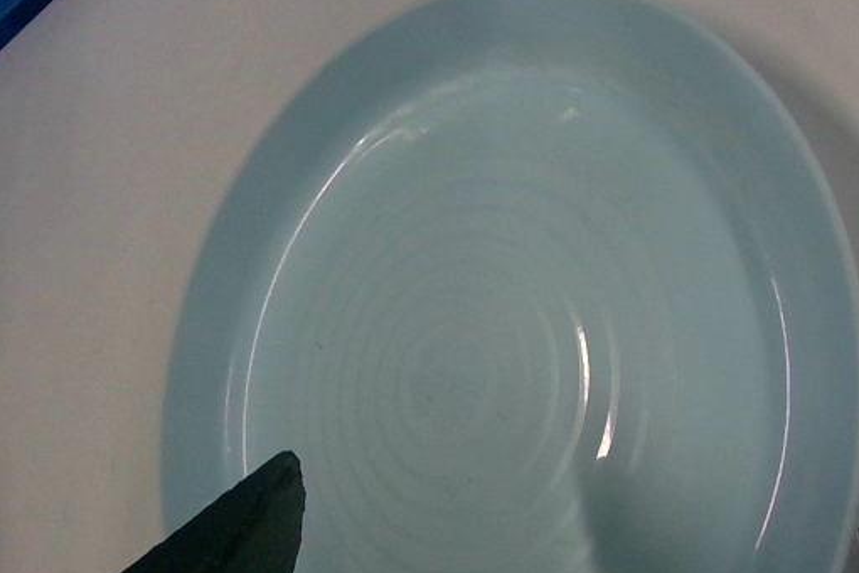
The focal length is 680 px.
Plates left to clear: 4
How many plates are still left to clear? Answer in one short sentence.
There are 4 plates left to clear.
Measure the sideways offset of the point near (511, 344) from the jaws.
12 mm to the left
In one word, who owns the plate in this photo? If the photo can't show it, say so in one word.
Unknown
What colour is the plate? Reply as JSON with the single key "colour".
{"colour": "light blue"}
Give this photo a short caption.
Empty plate near a gripper tip
